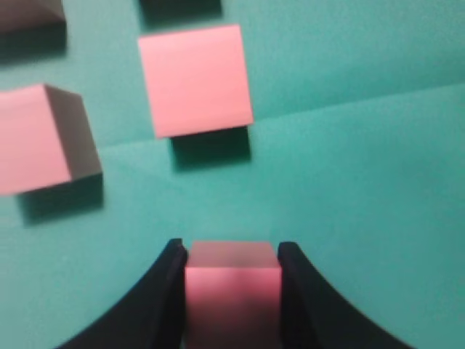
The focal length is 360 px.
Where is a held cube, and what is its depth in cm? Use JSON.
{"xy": [231, 287], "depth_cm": 10.7}
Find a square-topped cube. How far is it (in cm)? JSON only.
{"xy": [195, 79], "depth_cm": 10.5}
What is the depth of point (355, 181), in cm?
14.1
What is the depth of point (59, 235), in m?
0.139
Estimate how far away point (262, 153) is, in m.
0.138
